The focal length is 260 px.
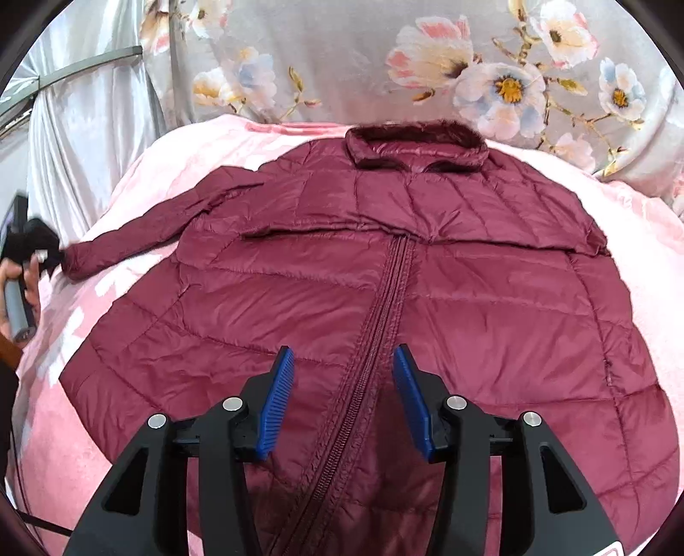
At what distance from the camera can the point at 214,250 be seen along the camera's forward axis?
245mm

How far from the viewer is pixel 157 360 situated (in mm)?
136

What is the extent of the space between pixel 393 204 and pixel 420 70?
379 millimetres

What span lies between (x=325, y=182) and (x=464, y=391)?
0.28 metres

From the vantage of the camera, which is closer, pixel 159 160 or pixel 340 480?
pixel 340 480

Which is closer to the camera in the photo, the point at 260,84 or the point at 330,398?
the point at 330,398

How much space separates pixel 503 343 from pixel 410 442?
3.21 inches

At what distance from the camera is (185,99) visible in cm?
51.8

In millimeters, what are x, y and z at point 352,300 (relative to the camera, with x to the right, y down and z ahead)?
(6, 9, 175)

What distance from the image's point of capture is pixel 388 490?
0.08 metres

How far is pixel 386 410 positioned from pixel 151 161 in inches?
27.83

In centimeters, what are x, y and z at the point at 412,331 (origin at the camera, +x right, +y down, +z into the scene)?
(3.9, 2.5, 14.7)

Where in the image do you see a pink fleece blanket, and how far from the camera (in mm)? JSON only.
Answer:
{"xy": [141, 171], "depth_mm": 463}

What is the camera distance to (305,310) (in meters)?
0.17

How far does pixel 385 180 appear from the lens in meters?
0.30

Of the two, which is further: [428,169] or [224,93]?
[224,93]

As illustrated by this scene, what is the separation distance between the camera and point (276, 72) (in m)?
0.45

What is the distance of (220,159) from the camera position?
0.47 meters

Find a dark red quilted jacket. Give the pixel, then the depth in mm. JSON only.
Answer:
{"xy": [492, 300], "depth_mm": 162}
